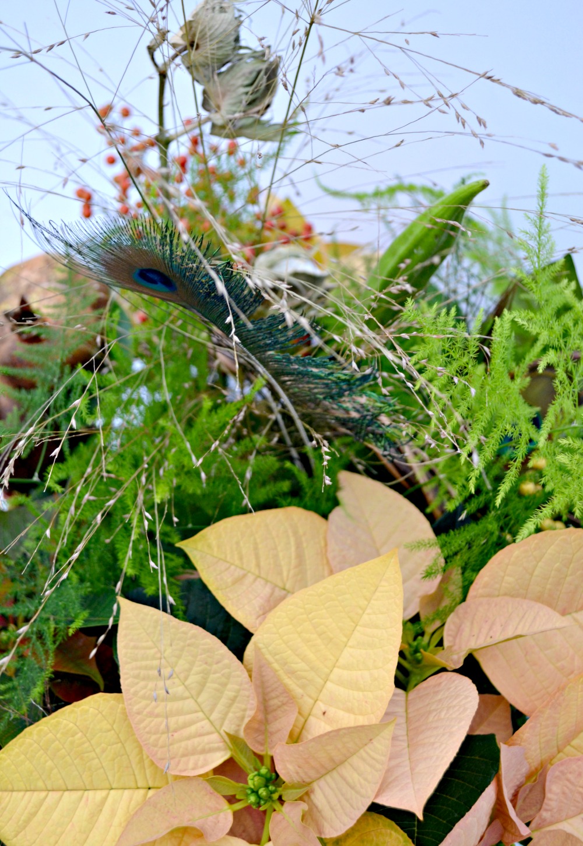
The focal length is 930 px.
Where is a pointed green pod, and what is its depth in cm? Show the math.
Position in the image: (421, 247)
Opposite edges: (372, 314), (481, 179)
Span in the image = √((481 - 372)² + (314 - 179)²) = 174 px
Physical span ≈ 10.5 cm
Distance from the camera = focal length × physical span / span in the image = 930 × 10.5 / 174 = 56.1 cm
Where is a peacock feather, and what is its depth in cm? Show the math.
Position in the image: (224, 314)
Opposite edges: (21, 210), (389, 426)
Span in the image = √((389 - 21)² + (426 - 210)²) = 427 px
Physical span ≈ 20.1 cm
Distance from the camera = focal length × physical span / span in the image = 930 × 20.1 / 427 = 43.8 cm
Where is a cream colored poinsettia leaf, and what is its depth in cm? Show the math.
Position in the image: (337, 645)
Opposite edges: (295, 739), (390, 552)
Span in the image = √((390 - 295)² + (739 - 552)²) = 210 px
Physical span ≈ 9.5 cm
Distance from the camera = focal length × physical span / span in the image = 930 × 9.5 / 210 = 42.1 cm
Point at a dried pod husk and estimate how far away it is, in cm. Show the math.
Position in the image: (290, 276)
Opposite edges: (255, 260), (326, 290)
Span in the image = √((326 - 255)² + (290 - 260)²) = 77 px
Physical span ≈ 5.2 cm
Distance from the camera = focal length × physical span / span in the image = 930 × 5.2 / 77 = 62.8 cm
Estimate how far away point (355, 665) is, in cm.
42.1
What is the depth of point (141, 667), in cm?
43.1
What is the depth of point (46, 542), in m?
0.52
